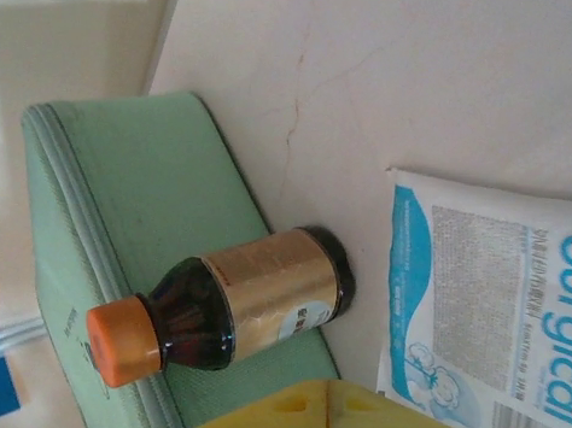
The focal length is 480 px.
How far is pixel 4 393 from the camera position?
84.7 centimetres

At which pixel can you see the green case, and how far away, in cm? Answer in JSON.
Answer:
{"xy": [105, 221], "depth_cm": 21.3}

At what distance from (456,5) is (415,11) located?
0.01m

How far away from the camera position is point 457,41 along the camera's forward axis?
134mm

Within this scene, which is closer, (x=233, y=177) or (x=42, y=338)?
(x=233, y=177)

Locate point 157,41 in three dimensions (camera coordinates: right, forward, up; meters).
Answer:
(-0.092, 0.352, 0.124)

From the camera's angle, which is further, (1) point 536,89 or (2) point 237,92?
(2) point 237,92

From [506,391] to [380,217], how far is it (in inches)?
2.88

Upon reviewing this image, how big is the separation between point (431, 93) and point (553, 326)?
3.05 inches

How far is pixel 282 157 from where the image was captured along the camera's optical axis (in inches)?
8.77

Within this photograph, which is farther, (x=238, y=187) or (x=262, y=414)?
(x=238, y=187)

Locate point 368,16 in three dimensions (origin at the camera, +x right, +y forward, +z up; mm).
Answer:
(28, 161, 67)

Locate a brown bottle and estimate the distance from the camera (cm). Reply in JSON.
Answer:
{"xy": [227, 311], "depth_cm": 16.8}

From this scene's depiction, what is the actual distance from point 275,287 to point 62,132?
0.419 ft

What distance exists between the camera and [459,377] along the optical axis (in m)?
0.16

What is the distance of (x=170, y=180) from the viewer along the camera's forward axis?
0.769 ft

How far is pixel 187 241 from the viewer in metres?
0.22

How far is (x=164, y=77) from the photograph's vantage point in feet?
1.03

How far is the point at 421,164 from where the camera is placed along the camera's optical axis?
15.5 cm

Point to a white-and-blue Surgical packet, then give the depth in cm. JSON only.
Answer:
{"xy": [540, 343], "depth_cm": 12.9}
